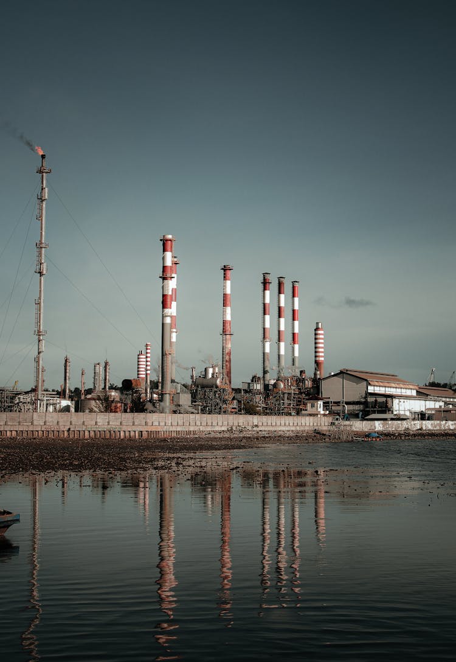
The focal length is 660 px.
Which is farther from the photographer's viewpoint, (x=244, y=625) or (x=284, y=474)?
(x=284, y=474)

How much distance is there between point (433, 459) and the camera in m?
52.1

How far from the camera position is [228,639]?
841 cm

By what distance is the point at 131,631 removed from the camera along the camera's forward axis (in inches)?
342

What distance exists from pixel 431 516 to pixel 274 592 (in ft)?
32.5

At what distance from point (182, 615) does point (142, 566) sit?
10.7 feet

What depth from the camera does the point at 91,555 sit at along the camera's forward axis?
13375mm

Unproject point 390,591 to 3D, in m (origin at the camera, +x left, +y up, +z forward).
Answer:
(-2.62, -4.21, 10.69)

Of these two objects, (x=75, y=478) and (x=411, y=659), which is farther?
(x=75, y=478)

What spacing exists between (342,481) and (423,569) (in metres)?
17.8

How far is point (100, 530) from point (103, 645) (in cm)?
831

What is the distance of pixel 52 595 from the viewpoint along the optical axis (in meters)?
10.3

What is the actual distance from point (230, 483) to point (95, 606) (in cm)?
1831

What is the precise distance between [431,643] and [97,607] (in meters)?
4.71

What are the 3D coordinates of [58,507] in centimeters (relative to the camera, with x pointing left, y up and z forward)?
(510, -528, 1981)

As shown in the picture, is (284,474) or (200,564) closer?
(200,564)

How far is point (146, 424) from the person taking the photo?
74.0 metres

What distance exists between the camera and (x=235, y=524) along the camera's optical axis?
17.2 meters

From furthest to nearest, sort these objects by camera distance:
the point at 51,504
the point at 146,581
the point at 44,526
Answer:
1. the point at 51,504
2. the point at 44,526
3. the point at 146,581

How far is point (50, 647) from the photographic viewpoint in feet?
26.5

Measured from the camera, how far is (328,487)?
87.8 ft

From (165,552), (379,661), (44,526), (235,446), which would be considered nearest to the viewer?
(379,661)

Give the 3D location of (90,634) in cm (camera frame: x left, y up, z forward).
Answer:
(177, -391, 852)
